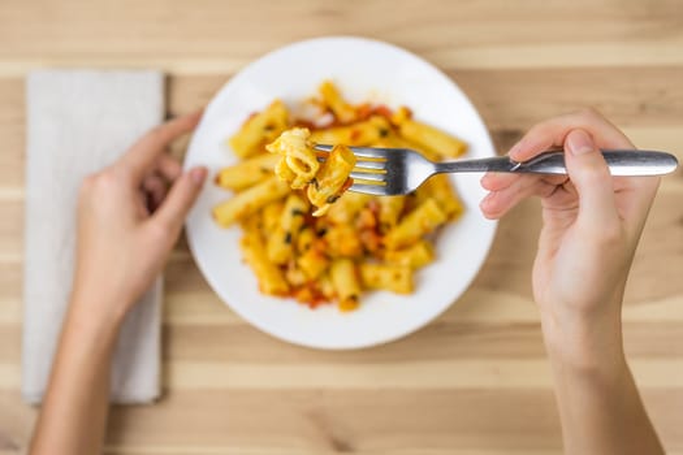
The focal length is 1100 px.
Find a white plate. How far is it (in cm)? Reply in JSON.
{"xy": [354, 85], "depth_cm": 82.3}
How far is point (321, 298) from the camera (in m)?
0.81
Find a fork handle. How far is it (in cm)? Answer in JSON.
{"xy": [560, 168], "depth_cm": 65.4}
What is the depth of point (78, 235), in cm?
82.9
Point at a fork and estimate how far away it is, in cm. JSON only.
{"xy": [419, 168], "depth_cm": 68.8}
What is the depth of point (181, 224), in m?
0.82
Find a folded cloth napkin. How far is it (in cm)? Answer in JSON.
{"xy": [53, 185], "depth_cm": 85.1}
